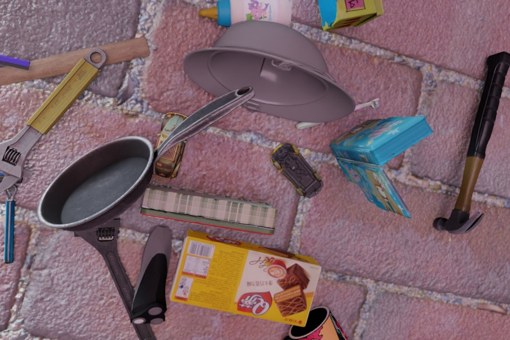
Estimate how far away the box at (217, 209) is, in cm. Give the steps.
Edges: (143, 198), (276, 221)
Actual size ≈ 21.2 cm
Size in the image = √((276 − 143)² + (221 − 198)²) = 135 px
Focal length ≈ 530 px
Distance from the camera = focal length × actual size ÷ size in the image = 530 × 21.2 ÷ 135 = 83.2 cm
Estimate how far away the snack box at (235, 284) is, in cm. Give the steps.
Edges: (177, 264), (314, 295)
Actual size ≈ 23.3 cm
Size in the image = √((314 − 177)² + (295 − 264)²) = 140 px
Distance from the camera = focal length × actual size ÷ size in the image = 530 × 23.3 ÷ 140 = 88.2 cm
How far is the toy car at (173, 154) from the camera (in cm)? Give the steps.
Edges: (177, 113), (163, 180)
Actual size ≈ 11.0 cm
Size in the image = √((177 − 163)² + (180 − 113)²) = 68 px
Distance from the camera = focal length × actual size ÷ size in the image = 530 × 11.0 ÷ 68 = 85.7 cm
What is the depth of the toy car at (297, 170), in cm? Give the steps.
Edges: (277, 146), (318, 193)
Actual size ≈ 10.6 cm
Size in the image = √((318 − 277)² + (193 − 146)²) = 62 px
Distance from the camera = focal length × actual size ÷ size in the image = 530 × 10.6 ÷ 62 = 90.6 cm
